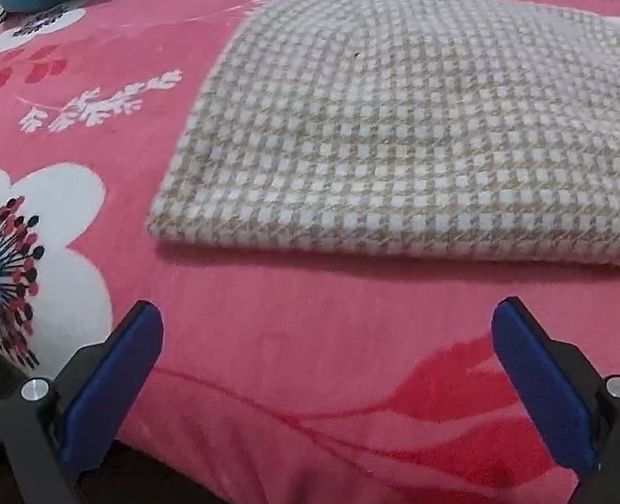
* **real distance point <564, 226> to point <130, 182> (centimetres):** 27.8
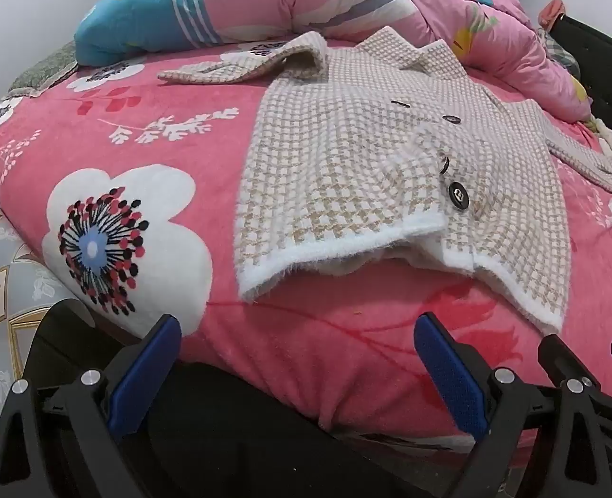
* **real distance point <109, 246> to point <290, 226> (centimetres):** 17.2
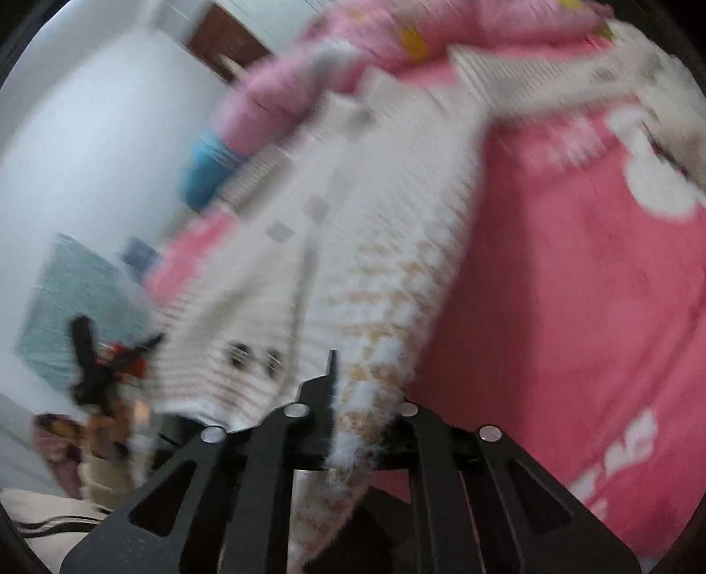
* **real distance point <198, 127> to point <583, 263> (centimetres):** 319.2
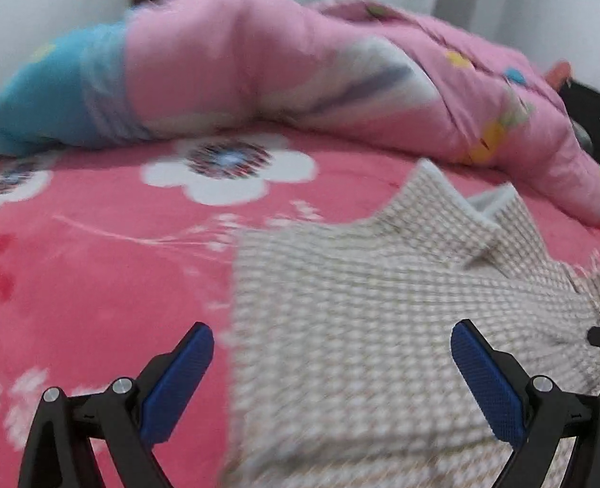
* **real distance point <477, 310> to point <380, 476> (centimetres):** 16.2
